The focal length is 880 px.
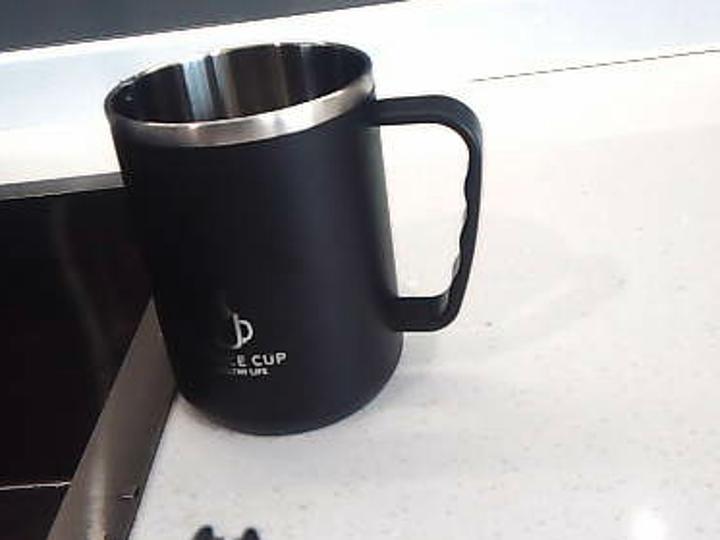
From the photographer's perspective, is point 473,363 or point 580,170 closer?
point 473,363

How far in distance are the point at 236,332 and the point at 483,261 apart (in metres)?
0.146

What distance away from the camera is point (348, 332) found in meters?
0.275

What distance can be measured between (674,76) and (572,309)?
28.8 cm

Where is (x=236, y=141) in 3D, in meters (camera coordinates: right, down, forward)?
(-0.033, -0.035, 0.234)

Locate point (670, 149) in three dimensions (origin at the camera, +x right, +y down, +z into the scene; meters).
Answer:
(0.159, -0.062, 0.459)

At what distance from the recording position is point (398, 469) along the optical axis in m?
0.269

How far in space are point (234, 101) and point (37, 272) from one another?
24.8 cm

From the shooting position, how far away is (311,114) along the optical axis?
239 mm

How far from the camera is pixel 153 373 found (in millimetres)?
320

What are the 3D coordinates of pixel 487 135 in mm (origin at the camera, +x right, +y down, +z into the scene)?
(73, -77, 506)

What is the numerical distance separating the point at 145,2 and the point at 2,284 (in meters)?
0.219

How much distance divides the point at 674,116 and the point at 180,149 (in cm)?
35.1

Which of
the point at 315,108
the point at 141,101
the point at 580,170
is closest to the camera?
the point at 315,108

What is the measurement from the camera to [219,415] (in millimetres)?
288

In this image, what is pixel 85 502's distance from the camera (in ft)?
0.868

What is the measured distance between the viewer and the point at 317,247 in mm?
256

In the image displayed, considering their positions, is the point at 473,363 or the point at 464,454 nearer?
the point at 464,454

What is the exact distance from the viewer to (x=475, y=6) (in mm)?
580

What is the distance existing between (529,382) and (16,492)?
1.282 ft

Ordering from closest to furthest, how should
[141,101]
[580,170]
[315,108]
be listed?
[315,108] < [141,101] < [580,170]

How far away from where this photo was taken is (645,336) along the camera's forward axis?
317mm
